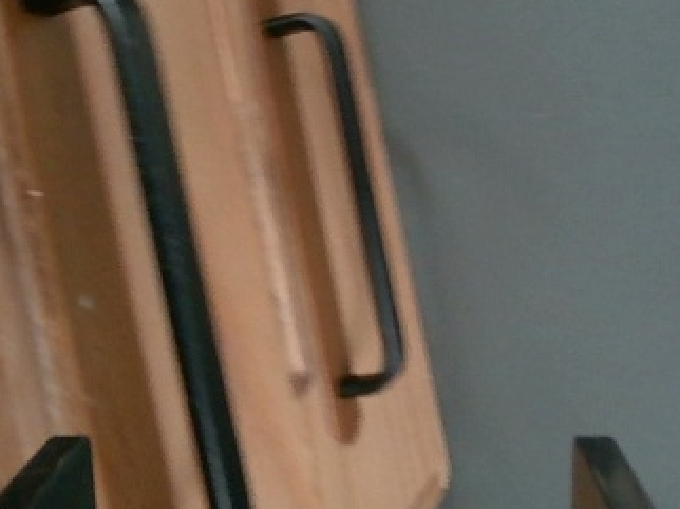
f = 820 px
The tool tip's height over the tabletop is 12.5 inches.
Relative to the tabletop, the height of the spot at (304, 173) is 4.9 inches.
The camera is 17.9 inches above the tabletop.
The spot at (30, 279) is 11.6 inches above the tabletop.
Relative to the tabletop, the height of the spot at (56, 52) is 10.5 inches.
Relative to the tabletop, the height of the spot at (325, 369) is 5.7 inches.
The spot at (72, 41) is 10.2 inches above the tabletop.
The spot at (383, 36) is 0.0 inches above the tabletop.
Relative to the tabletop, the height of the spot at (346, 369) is 5.0 inches.
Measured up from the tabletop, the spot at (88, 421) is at 11.3 inches.
